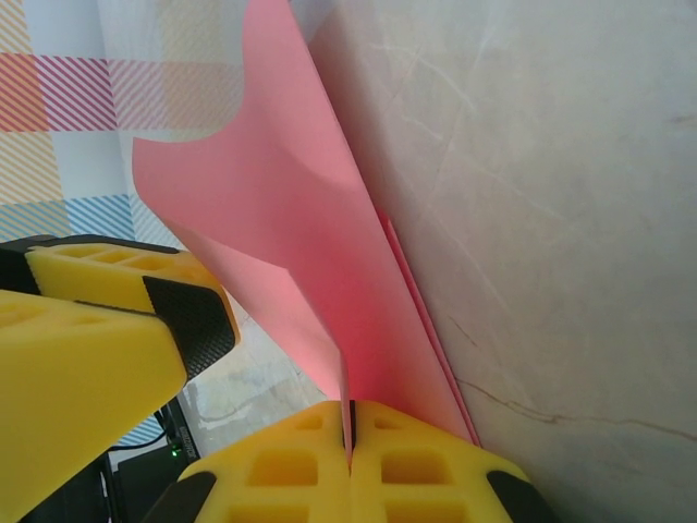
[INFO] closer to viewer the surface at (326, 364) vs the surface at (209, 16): The surface at (326, 364)
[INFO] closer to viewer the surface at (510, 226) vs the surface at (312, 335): The surface at (510, 226)
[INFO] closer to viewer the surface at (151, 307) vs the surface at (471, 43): The surface at (471, 43)
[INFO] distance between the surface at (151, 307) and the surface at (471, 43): 0.091 m
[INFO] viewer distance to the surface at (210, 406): 0.299 m
